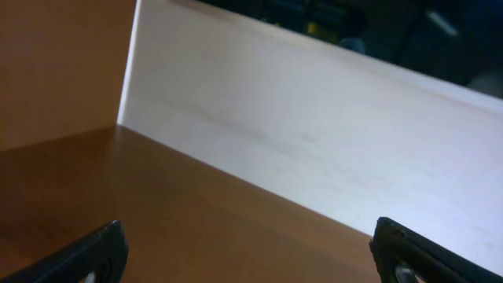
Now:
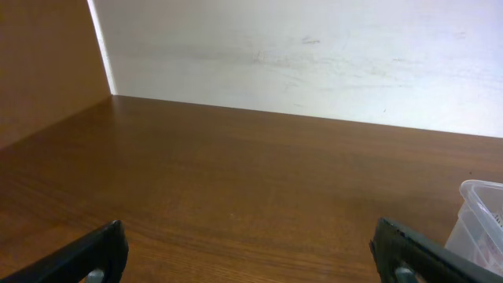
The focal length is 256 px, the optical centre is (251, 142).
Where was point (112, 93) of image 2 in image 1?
[118, 122]
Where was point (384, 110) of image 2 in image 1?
[358, 217]
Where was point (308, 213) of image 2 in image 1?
out of view
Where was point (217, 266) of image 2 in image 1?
out of view
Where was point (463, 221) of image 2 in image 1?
out of view
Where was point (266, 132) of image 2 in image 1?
[249, 207]
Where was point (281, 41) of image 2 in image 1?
[285, 130]
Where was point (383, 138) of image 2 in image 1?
[351, 244]
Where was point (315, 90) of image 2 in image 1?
[302, 180]
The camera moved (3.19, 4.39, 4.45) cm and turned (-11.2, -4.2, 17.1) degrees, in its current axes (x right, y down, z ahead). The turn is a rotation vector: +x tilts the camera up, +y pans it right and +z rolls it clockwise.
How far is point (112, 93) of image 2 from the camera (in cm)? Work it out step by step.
Match in image 1: (118, 122)
Lens distortion: small
Corrected for the turn = (118, 122) rotated by (11.2, 4.2, -17.1) degrees = (131, 110)
Parallax in x = 131 - 112 = 19 px
Pixels from centre = 131 - 251 = -120 px
Depth = (focal length * move right - pixels from centre * move ahead) / parallax = (256 * 3.19 - (-120) * 4.45) / 19 = (816.64 - (-534)) / 19 = 1350.64 / 19 = 71.1 cm
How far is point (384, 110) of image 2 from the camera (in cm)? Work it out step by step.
Match in image 1: (358, 217)
Lens distortion: small
Corrected for the turn = (358, 217) rotated by (11.2, 4.2, -17.1) degrees = (388, 130)
Parallax in y = 130 - 110 = 20 px
Pixels from centre = 130 - 142 = -12 px
Depth = (focal length * move down - pixels from centre * move ahead) / parallax = (256 * 4.39 - (-12) * 4.45) / 20 = (1123.84 - (-53.4)) / 20 = 1177.24 / 20 = 58.9 cm
